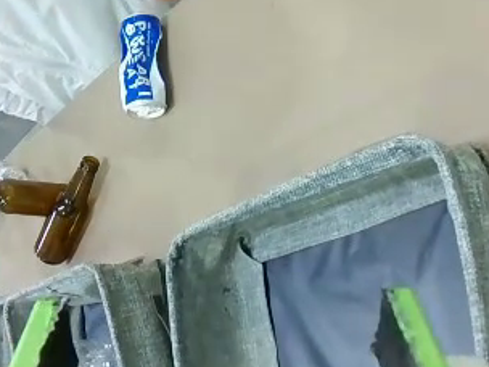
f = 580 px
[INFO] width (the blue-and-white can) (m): 0.05
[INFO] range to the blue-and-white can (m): 0.68
